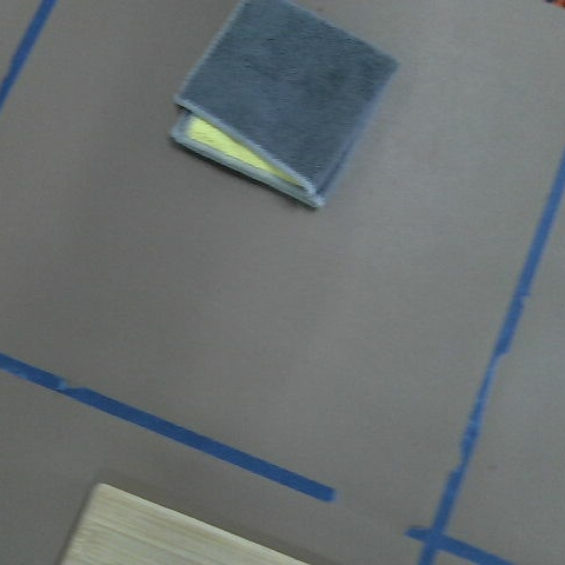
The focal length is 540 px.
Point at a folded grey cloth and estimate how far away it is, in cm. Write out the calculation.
Location: (284, 94)
Opposite edges: (203, 56), (357, 139)
Apparent size = √((357 - 203)² + (139 - 56)²) = 175 px
Actual size ≈ 12.4 cm
Depth = focal length · actual size / apparent size = 540 · 12.4 / 175 = 38.3 cm
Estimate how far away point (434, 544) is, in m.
0.358
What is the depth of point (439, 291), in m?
0.382
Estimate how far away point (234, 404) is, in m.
0.365
